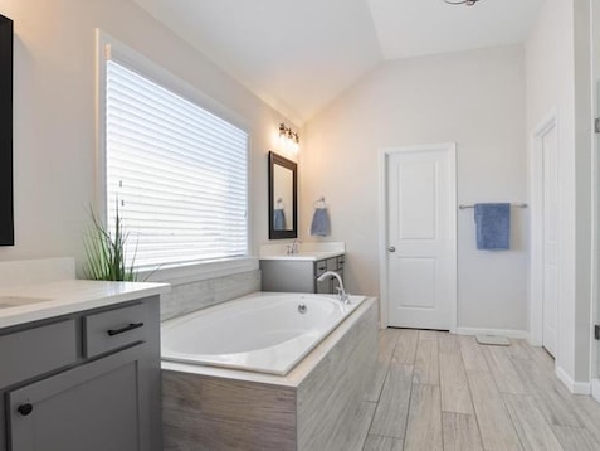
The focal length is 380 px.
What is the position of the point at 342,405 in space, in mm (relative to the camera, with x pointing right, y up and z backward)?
(212, -878, -1837)

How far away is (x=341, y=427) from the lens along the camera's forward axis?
1781 mm

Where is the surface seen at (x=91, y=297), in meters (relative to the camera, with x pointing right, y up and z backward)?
(-0.65, -0.23, -1.20)

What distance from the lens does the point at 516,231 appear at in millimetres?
3621

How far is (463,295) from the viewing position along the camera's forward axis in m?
3.80

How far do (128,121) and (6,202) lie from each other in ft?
2.60

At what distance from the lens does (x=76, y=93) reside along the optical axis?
177cm

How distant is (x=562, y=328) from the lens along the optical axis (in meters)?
2.59

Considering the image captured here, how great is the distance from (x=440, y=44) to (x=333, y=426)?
3633 millimetres

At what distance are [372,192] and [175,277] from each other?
8.04 ft

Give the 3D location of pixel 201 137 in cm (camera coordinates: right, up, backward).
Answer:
(-68, 61, -267)

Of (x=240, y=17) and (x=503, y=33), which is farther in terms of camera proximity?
(x=503, y=33)

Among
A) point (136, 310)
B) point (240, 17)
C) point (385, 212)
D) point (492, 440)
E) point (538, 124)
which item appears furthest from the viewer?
point (385, 212)

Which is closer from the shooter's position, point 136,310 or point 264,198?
point 136,310

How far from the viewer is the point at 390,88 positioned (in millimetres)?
4073

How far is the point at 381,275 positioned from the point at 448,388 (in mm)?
1681

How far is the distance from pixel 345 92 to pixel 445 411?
3.32 m

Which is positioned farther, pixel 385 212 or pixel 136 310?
pixel 385 212

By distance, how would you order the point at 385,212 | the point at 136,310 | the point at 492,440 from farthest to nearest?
the point at 385,212
the point at 492,440
the point at 136,310

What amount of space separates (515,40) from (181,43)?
3.15 meters

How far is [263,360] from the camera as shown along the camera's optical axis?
1519 mm

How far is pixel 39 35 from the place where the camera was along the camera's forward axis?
160 centimetres

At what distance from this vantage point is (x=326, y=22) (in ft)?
9.82
